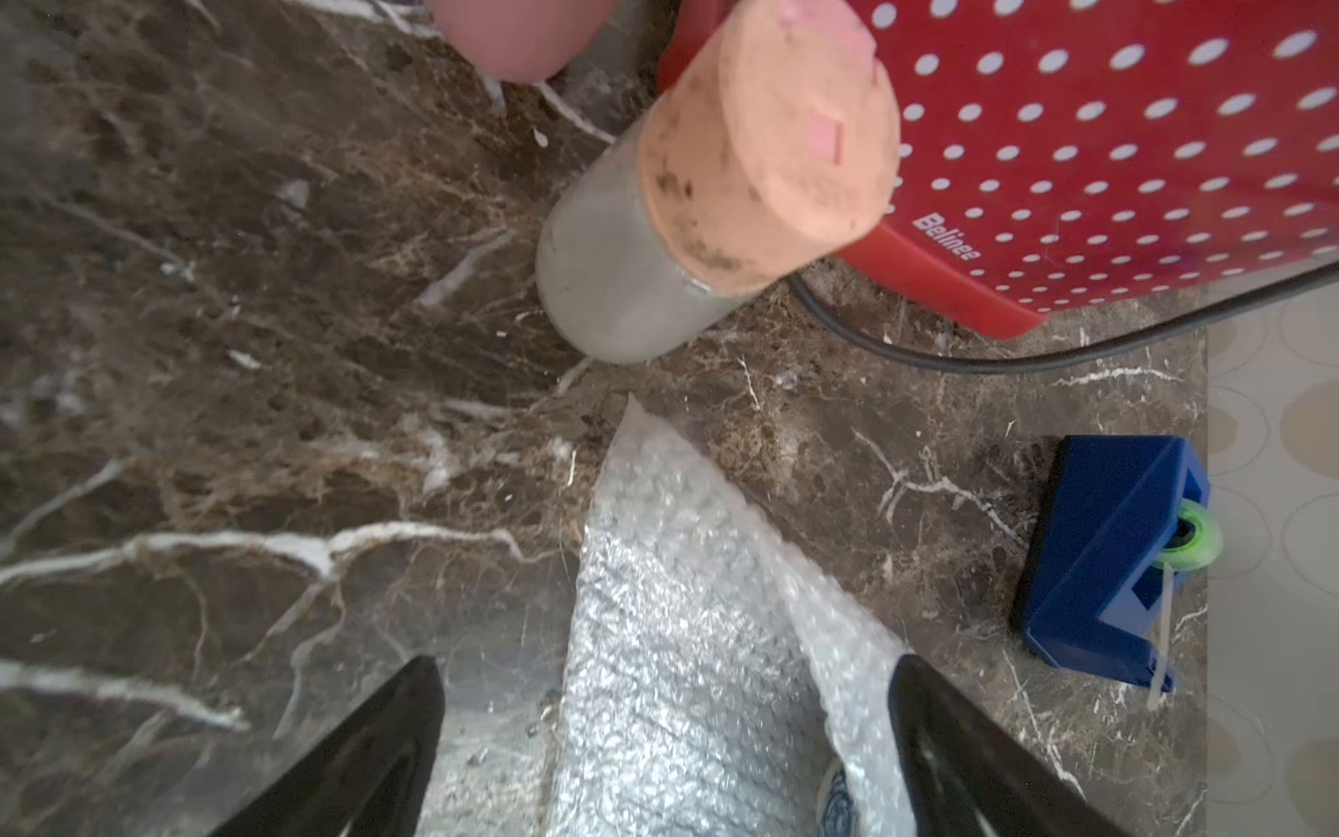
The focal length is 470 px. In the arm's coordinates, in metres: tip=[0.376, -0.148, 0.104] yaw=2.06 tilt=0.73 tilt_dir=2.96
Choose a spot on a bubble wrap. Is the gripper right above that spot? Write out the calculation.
Bubble wrap: pixel (722, 640)
Going straight down, the gripper lands at: (546, 582)
Gap right in the image ≈ 0.079 m
Gap up in the image ≈ -0.033 m
Image right, in the arm's axes = (cos(yaw), sin(yaw)) = (cos(2.06), sin(2.06)) = (-0.470, 0.883)
Image up, in the arm's axes = (-sin(yaw), cos(yaw)) = (-0.883, -0.470)
Move = gap right · image right + gap up · image up = 0.079 · (-0.470, 0.883) + (-0.033) · (-0.883, -0.470) = (-0.008, 0.085) m
Goal = tip + move = (0.376, -0.148) + (-0.008, 0.085) = (0.368, -0.063) m
Length of the move = √((-0.008)² + 0.085²) = 0.085 m
Lined up (within 0.02 m)? 0.085 ≥ 0.02, so no
